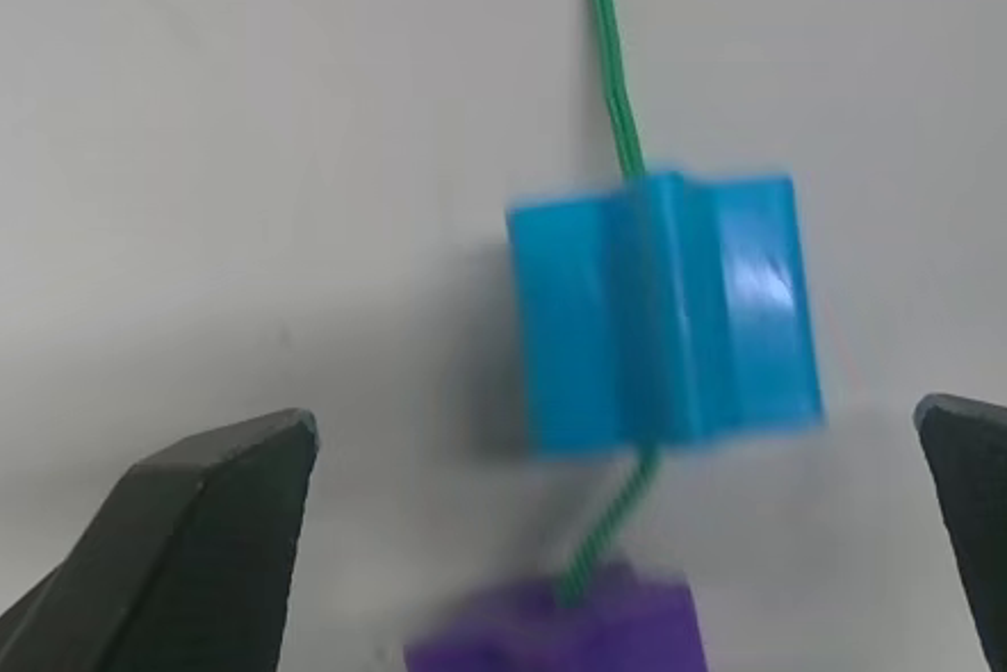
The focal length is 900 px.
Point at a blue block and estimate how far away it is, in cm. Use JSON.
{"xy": [661, 285], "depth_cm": 9.0}
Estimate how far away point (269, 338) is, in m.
0.116
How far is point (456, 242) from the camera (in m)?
0.118
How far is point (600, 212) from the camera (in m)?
0.094
